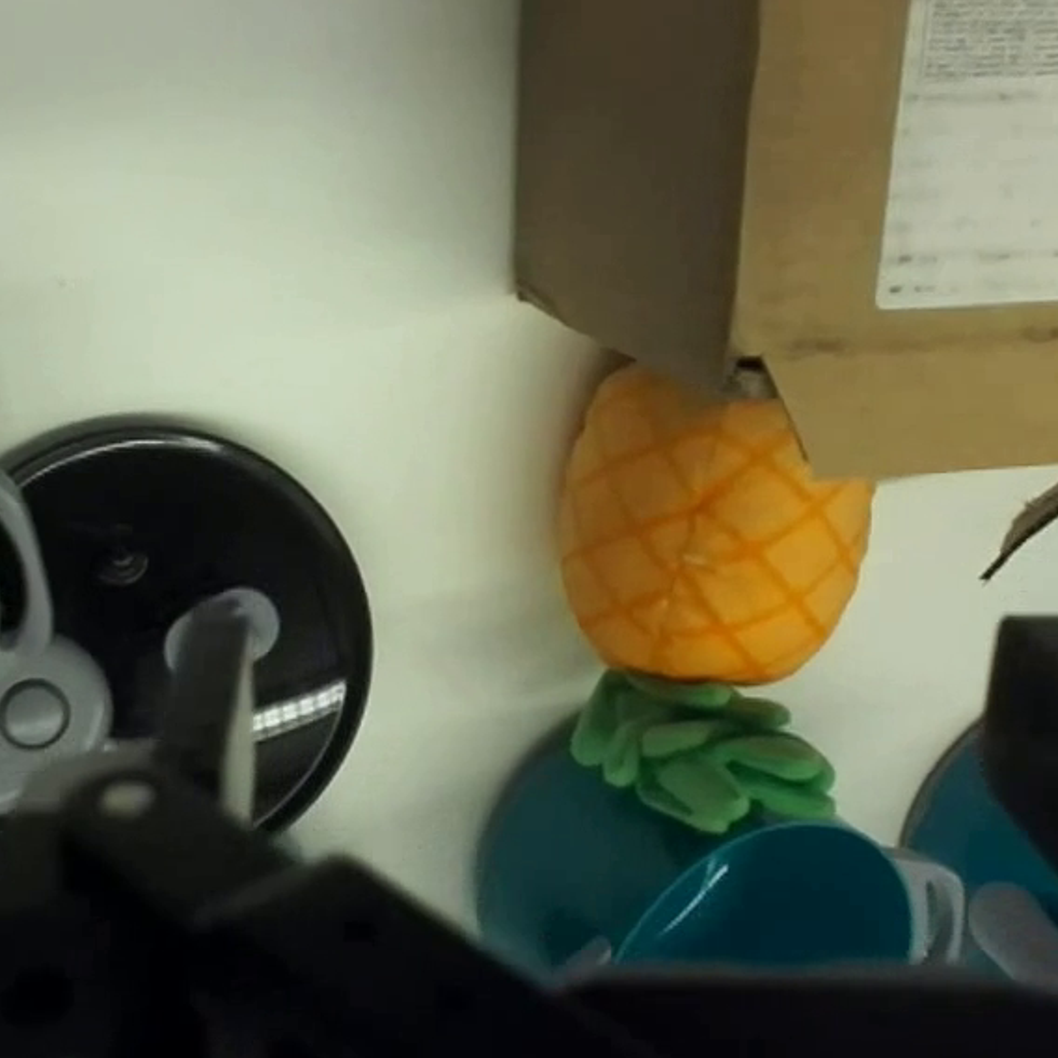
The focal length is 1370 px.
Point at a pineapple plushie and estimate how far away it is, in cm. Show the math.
Pixel: (710, 541)
Endpoints: (560, 501), (857, 574)
Size in the image = √((857 - 560)² + (574 - 501)²) = 306 px
True size ≈ 7.8 cm
Distance = focal length × true size / size in the image = 1370 × 7.8 / 306 = 34.9 cm
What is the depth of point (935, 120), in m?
0.27
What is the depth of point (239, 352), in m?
0.36
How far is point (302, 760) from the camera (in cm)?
36.5
